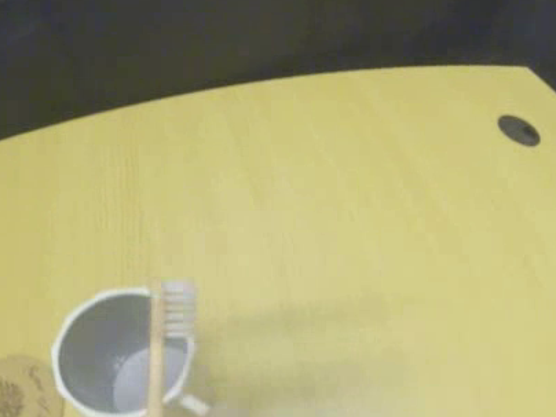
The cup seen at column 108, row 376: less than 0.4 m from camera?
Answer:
Yes.
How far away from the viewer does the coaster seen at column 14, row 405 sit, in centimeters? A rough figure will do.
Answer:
26 cm.
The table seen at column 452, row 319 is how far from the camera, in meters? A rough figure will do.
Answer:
0.33 m.
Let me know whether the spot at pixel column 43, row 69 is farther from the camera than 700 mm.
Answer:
No.
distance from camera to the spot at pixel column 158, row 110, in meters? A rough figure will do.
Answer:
0.53 m.
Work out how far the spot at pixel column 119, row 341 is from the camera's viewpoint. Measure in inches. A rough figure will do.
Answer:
10 in.
